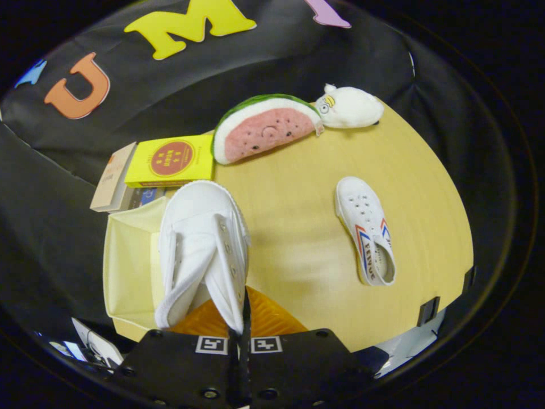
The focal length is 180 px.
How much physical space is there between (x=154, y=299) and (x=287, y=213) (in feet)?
1.324

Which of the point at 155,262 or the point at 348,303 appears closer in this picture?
the point at 348,303

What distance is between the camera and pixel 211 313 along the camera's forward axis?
0.090 meters

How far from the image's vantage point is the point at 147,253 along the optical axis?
0.375 m

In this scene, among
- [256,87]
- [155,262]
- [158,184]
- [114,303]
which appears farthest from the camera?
[256,87]

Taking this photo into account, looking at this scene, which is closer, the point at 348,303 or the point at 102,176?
the point at 348,303

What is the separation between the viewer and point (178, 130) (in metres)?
0.618

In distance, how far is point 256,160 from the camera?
1.561ft

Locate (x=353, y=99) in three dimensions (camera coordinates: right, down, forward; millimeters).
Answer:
(225, -309, 361)

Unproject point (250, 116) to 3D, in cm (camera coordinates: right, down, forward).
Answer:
(-4.3, -23.0, 37.0)

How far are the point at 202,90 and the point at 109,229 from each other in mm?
591

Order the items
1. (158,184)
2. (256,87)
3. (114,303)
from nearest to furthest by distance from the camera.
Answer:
1. (114,303)
2. (158,184)
3. (256,87)

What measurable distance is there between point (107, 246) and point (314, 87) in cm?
91.0

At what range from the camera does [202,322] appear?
0.077 metres

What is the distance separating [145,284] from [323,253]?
0.417 meters

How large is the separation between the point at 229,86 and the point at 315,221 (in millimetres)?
589

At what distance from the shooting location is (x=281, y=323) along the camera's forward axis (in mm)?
83

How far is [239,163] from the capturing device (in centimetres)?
48.3

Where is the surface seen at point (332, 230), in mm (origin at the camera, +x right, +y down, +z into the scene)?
(122, 58, 348)

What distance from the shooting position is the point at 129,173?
406 millimetres

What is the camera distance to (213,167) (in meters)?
0.495

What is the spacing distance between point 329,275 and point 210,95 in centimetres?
71.5
